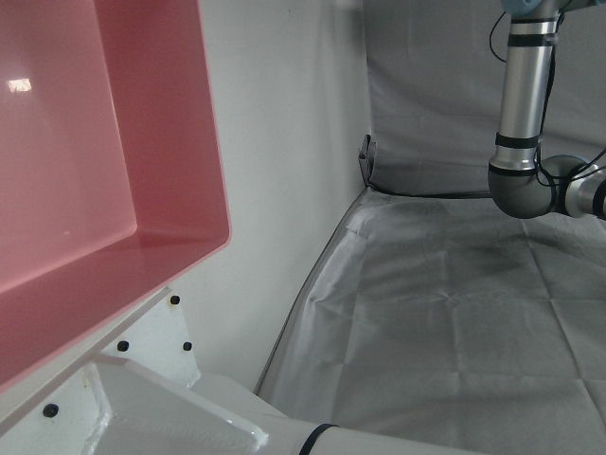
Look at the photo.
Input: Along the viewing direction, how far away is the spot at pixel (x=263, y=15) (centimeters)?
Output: 69.2 cm
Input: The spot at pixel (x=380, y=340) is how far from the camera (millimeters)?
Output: 790 mm
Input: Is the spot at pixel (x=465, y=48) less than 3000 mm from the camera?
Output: Yes
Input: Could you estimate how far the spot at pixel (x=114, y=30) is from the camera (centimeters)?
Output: 37.7 cm
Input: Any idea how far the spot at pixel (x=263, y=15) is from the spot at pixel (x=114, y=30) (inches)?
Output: 14.6 in
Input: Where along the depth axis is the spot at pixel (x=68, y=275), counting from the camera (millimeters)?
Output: 337 mm
